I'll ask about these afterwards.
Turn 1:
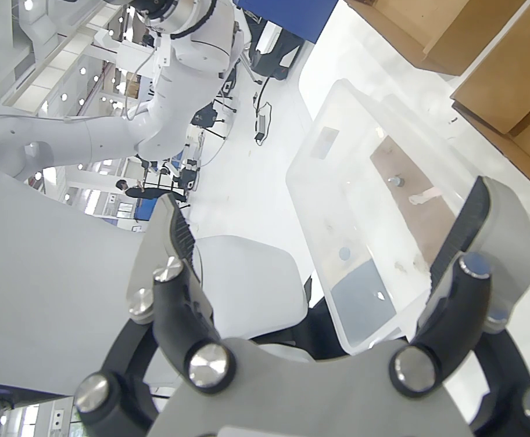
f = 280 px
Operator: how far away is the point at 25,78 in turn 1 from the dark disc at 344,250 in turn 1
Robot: About 19.8ft
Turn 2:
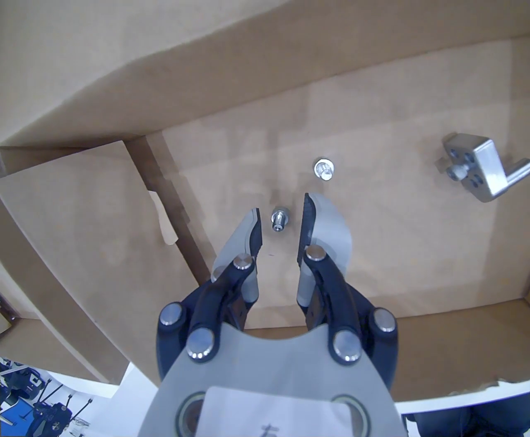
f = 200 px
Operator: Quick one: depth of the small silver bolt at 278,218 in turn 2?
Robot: About 0.5ft
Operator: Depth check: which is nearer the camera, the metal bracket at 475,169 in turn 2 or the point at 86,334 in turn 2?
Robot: The metal bracket at 475,169 in turn 2
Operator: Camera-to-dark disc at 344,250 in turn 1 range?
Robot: About 1.3ft
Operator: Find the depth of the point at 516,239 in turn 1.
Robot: About 0.2ft
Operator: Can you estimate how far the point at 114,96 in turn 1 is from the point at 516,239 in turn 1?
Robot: About 20.8ft
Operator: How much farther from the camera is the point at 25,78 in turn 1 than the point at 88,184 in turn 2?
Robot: 14.0ft
